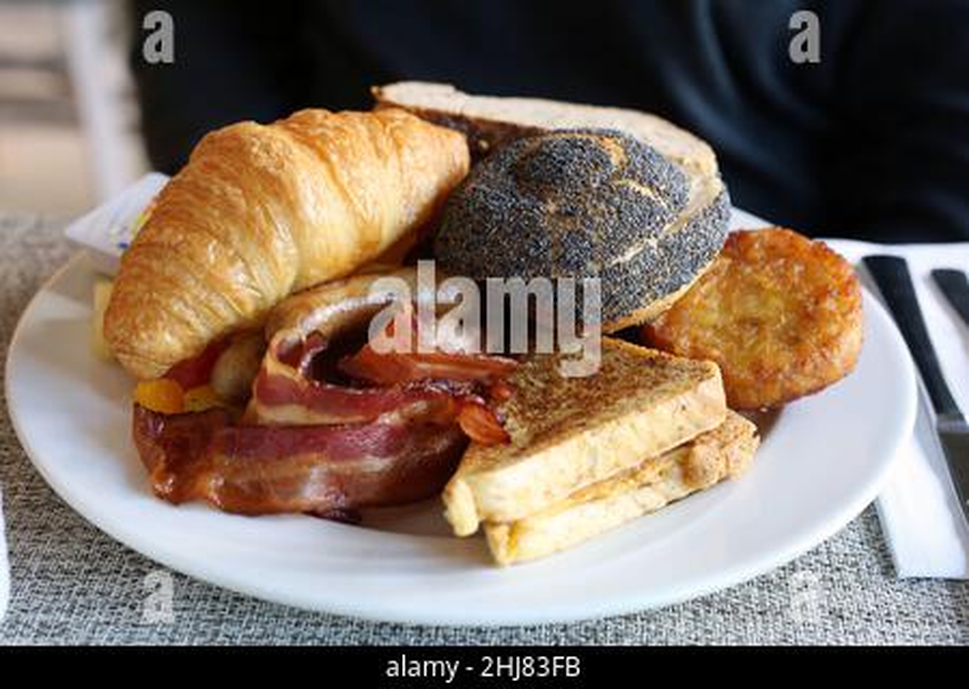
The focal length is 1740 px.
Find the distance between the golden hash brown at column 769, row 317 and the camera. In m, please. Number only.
0.543
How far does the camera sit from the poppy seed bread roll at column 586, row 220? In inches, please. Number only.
20.6
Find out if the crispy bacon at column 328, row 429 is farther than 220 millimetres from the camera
yep
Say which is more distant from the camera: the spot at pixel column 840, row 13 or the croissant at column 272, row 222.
spot at pixel column 840, row 13
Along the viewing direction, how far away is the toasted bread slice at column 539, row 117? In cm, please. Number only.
61.6
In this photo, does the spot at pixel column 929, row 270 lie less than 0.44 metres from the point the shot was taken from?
nope
